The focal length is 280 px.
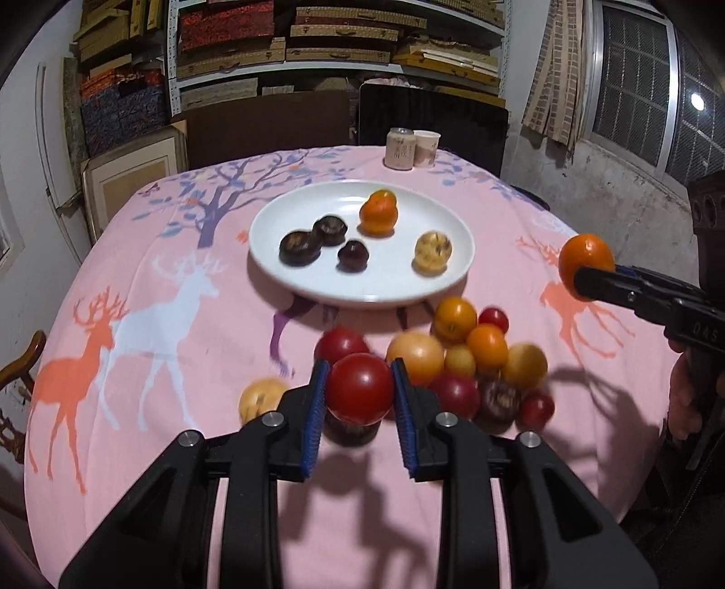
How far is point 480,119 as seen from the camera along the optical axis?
1306 mm

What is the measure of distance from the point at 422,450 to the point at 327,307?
0.643 feet

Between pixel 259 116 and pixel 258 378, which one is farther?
pixel 259 116

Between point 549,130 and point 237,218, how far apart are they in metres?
1.623

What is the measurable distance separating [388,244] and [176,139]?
50.05 inches

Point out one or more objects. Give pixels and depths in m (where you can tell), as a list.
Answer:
- pale yellow fruit (432, 252): 0.271 m
- pink deer-print tablecloth (158, 362): 0.192 m
- red tomato-like fruit (360, 392): 0.101 m
- white plate (362, 290)

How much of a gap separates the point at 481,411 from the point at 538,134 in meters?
1.817

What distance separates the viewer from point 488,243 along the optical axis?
1.176ft

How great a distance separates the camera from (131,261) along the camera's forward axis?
282 mm

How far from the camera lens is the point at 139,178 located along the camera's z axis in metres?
0.939

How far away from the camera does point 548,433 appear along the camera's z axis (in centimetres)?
16.5

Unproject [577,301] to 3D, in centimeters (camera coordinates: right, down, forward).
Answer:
(28.7, 0.4, 28.3)

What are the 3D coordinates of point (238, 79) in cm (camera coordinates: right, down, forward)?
(-57.9, -106.1, 93.9)

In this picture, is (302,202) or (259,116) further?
(259,116)

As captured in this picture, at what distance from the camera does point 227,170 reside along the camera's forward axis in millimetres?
539

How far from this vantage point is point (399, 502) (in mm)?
138

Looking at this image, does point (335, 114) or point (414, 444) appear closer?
point (414, 444)

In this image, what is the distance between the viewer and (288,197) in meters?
0.355
